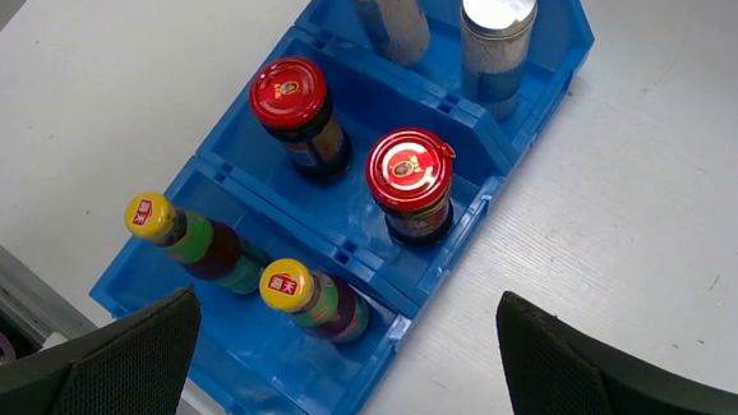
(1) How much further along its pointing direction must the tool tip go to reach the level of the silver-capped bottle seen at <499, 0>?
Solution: 31.0 cm forward.
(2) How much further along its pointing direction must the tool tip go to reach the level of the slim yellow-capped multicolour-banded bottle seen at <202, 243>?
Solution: 16.4 cm forward.
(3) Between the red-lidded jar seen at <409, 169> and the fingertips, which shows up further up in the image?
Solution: The red-lidded jar seen at <409, 169>.
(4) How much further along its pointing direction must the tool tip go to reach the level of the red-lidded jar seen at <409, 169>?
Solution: 20.0 cm forward.
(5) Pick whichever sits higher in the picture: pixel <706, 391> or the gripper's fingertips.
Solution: The gripper's fingertips.
